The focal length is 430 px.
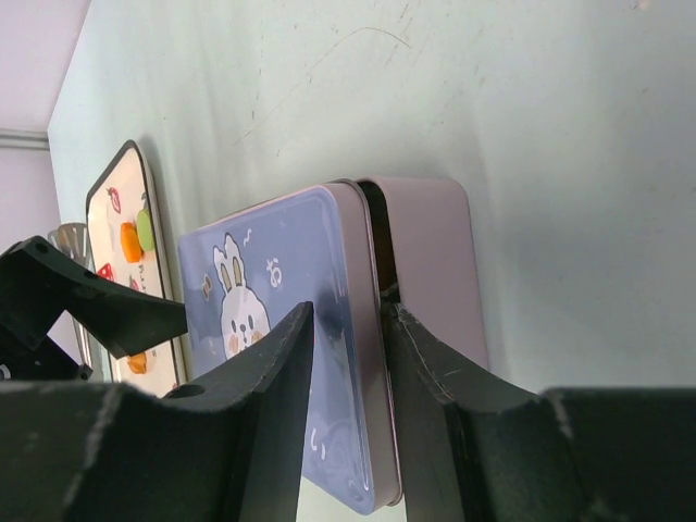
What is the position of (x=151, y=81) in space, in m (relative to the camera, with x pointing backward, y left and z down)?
(-0.420, 0.201, -0.182)

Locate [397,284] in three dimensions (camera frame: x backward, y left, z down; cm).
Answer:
(-14.8, -1.5, 0.7)

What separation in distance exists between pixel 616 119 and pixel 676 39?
0.082 feet

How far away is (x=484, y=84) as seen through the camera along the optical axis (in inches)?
6.69

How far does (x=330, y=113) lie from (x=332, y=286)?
131 millimetres

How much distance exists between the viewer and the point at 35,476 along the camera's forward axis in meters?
0.030

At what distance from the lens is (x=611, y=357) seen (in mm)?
147

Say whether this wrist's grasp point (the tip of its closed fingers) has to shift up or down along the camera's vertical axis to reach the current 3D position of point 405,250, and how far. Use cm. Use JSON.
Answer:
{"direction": "up", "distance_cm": 2.1}

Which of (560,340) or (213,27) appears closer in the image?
(560,340)

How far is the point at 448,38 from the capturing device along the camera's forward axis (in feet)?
0.587

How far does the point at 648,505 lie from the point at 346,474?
13.6 cm

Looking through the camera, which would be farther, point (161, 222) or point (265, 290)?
point (161, 222)

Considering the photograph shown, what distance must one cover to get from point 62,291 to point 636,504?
1.055 ft

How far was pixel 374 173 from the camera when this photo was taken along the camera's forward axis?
217 millimetres

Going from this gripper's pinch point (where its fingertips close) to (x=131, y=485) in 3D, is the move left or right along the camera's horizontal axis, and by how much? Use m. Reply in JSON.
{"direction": "left", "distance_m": 0.017}

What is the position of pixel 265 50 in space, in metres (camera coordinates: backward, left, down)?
(-0.274, 0.056, -0.138)

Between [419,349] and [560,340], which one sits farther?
[560,340]

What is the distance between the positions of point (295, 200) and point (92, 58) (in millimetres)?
576

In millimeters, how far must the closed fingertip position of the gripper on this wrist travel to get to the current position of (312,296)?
15

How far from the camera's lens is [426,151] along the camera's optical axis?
7.60 inches

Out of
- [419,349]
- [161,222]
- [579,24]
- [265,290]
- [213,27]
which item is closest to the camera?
[419,349]

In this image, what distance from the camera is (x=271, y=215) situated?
6.65 inches

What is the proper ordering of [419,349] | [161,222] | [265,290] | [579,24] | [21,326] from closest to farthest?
[419,349]
[579,24]
[265,290]
[21,326]
[161,222]

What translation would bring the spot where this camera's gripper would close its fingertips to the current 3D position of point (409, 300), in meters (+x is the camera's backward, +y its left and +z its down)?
(-0.002, -0.021, -0.004)

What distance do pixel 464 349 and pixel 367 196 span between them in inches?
2.97

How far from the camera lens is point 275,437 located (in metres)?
0.079

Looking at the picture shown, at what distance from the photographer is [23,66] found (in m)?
0.647
